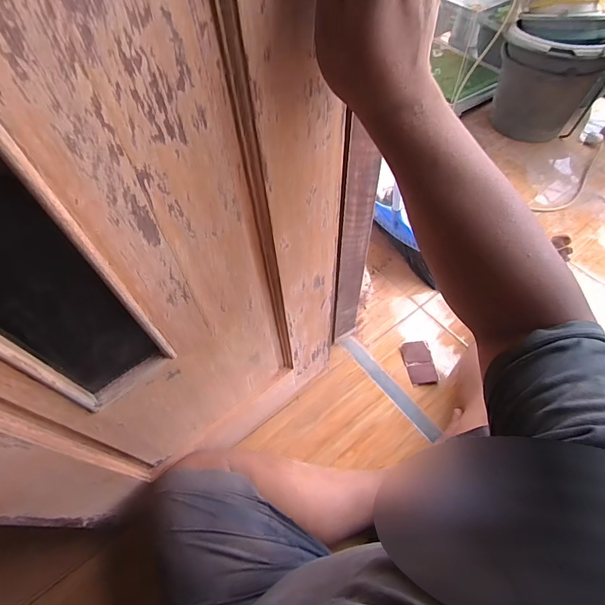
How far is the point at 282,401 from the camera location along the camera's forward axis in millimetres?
777

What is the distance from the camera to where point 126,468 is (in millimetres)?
530

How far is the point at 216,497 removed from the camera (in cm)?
54.1

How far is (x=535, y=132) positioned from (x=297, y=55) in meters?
1.456

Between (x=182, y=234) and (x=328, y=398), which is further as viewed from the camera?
(x=328, y=398)

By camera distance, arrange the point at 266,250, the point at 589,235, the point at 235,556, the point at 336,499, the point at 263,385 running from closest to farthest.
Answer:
the point at 266,250 → the point at 235,556 → the point at 336,499 → the point at 263,385 → the point at 589,235

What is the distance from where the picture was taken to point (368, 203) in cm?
54.5

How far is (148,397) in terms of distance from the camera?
454mm

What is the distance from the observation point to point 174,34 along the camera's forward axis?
21.6cm

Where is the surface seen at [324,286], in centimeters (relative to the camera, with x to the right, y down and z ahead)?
(3.3, -2.3, 55.5)

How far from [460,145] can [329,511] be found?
21.29 inches

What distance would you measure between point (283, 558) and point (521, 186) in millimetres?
1264

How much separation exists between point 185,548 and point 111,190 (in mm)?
483

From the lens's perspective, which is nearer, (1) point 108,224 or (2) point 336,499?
(1) point 108,224

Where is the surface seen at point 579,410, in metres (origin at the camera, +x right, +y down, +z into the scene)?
(0.179, 0.070, 0.243)

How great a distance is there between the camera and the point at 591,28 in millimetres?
1049

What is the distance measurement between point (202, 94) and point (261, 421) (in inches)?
25.10

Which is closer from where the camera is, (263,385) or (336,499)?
(336,499)

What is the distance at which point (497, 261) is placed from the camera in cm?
29.1

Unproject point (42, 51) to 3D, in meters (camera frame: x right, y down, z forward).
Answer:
(-0.127, -0.123, 0.184)

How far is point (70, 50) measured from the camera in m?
0.191

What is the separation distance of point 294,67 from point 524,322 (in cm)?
25.9

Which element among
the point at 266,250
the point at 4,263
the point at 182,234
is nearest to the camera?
the point at 4,263
